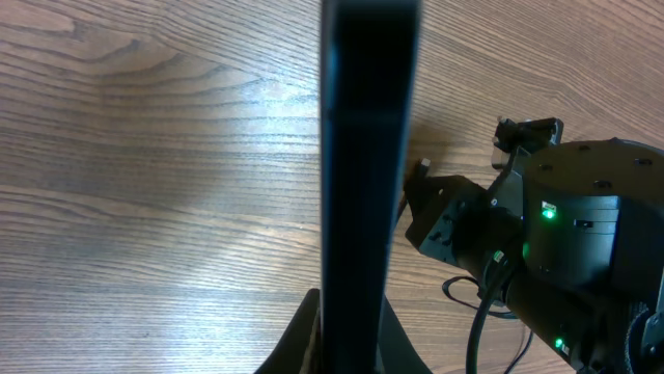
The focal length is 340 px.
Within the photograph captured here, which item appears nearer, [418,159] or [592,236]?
[592,236]

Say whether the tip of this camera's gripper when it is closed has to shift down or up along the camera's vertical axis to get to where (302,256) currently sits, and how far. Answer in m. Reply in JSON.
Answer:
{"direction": "down", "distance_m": 0.033}

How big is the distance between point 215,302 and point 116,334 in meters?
0.08

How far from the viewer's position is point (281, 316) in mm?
338

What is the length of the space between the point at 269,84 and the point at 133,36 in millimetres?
104

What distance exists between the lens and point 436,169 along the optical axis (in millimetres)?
368

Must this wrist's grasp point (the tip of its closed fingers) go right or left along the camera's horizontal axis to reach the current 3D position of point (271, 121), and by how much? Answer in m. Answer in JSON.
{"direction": "left", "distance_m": 0.053}

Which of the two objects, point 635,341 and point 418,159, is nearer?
point 635,341

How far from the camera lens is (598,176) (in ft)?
0.49

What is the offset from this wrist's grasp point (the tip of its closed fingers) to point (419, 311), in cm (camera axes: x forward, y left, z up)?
(30.8, -10.5, -11.4)

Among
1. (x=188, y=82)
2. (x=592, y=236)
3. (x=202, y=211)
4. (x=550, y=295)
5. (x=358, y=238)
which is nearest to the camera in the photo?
(x=358, y=238)

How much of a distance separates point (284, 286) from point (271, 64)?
0.675 feet

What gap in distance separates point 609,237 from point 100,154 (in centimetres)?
31.9

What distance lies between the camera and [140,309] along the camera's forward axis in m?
0.29

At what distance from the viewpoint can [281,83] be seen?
29.1cm

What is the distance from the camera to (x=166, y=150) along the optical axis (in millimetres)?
269

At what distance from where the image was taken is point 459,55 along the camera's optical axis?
34.9 centimetres

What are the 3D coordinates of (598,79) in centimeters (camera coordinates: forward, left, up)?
(43.2, -34.3, 14.0)

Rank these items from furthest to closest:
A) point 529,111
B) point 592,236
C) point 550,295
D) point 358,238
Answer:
point 529,111, point 550,295, point 592,236, point 358,238

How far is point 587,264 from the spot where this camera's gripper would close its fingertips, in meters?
0.13

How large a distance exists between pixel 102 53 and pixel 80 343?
23.2cm

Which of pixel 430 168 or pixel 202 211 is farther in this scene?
pixel 430 168

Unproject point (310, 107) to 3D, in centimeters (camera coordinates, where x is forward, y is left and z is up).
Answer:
(30.4, 2.0, 7.2)

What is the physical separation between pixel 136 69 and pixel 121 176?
82 mm

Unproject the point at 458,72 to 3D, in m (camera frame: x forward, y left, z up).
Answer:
(0.352, -0.131, 0.121)

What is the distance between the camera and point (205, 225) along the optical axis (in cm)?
29.2

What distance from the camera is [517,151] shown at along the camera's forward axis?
0.809ft
